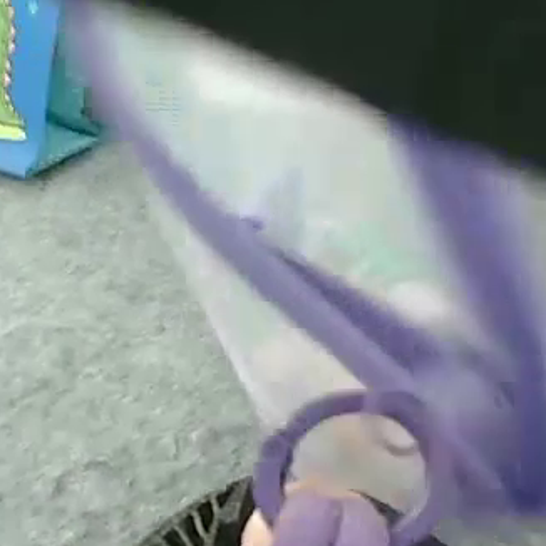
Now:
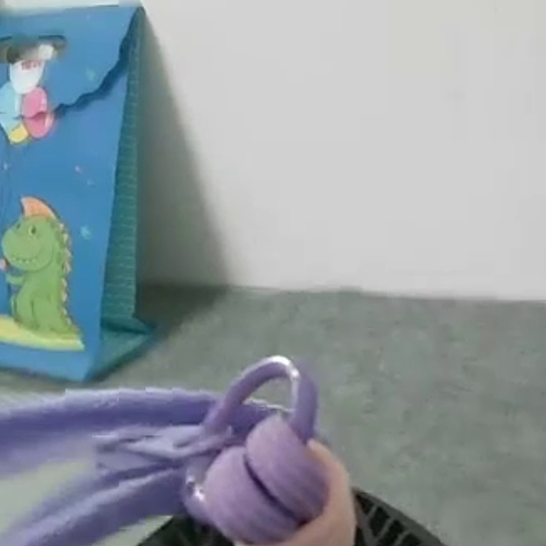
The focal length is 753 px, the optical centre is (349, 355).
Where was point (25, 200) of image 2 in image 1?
out of view
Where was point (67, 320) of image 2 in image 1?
[9, 107]
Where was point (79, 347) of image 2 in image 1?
[21, 138]
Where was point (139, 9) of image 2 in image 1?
out of view
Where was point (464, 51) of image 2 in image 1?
out of view
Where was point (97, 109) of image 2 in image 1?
out of view
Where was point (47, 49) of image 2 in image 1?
out of view
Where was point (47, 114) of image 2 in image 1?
out of view
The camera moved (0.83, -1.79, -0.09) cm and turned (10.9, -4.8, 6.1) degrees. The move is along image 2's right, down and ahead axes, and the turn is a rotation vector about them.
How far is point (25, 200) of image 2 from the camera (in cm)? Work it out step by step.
In image 1: out of view, so can't triangulate
Depth ≈ 55.7 cm
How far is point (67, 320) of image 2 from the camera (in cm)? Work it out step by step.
In image 1: (9, 107)
Lens distortion: small
Corrected for the turn = (9, 107) rotated by (-10.9, 4.8, -6.1) degrees = (78, 295)
Disparity in y = 295 - 320 = -25 px
Pixels from centre = 295 - 355 = -60 px
Depth = (focal length · move down - pixels from centre · move ahead) / disparity = (753 · (-1.79) - (-60) · (-0.09)) / (-25) = (-1347.87 - 5.4) / (-25) = -1353.27 / (-25) = 54.1 cm
